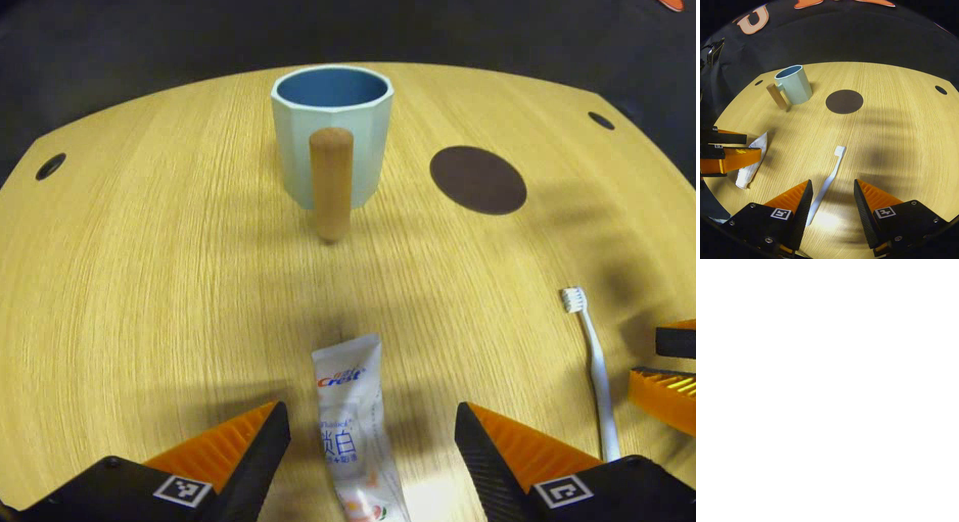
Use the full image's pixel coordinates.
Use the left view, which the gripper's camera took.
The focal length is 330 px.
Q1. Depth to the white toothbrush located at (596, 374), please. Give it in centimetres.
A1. roughly 16.5 centimetres

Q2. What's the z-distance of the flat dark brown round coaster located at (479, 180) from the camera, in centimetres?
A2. roughly 26.7 centimetres

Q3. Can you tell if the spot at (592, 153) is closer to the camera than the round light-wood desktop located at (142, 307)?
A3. no

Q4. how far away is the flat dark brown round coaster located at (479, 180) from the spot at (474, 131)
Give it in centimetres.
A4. roughly 9.6 centimetres

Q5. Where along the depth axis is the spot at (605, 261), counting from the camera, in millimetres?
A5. roughly 224 millimetres

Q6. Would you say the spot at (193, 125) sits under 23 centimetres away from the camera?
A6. no

